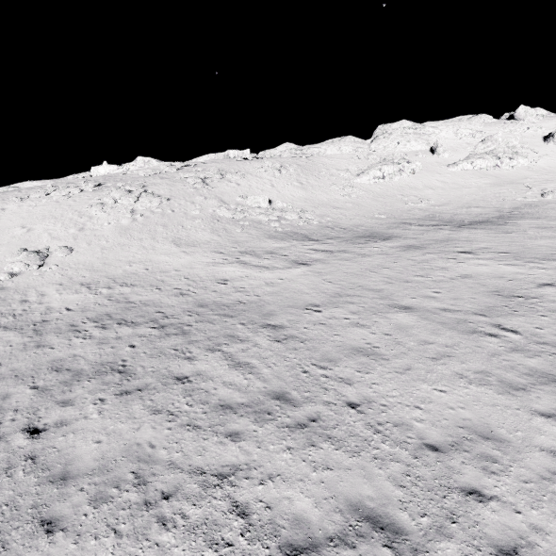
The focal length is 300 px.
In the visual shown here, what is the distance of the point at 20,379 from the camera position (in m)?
10.9

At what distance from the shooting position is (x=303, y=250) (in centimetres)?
2408

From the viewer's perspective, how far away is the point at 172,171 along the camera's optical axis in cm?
4177

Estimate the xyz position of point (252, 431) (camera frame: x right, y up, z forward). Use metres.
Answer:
(-0.74, -4.26, 8.38)

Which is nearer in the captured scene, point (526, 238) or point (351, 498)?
point (351, 498)

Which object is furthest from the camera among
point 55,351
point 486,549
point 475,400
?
point 55,351

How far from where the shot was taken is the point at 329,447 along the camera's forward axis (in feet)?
26.0

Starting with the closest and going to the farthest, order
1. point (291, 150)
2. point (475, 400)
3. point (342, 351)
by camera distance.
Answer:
point (475, 400) → point (342, 351) → point (291, 150)

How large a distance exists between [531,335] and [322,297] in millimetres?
8798

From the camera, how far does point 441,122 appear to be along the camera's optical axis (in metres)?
65.6

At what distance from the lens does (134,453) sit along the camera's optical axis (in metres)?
7.76

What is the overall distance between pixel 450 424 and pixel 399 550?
12.8 ft

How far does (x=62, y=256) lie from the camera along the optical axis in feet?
75.9

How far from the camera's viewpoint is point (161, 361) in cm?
1146

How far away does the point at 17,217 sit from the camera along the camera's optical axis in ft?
97.8

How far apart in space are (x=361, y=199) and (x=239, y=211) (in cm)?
1713

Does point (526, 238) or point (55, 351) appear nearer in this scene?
point (55, 351)

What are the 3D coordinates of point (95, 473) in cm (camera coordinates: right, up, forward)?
(-448, -479, 728)

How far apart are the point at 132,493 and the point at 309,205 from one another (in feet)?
108

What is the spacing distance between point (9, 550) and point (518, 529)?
1022 centimetres

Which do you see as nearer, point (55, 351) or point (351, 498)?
point (351, 498)

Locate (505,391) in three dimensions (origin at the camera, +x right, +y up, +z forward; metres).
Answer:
(7.24, -3.62, 9.82)

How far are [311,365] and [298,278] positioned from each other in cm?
831
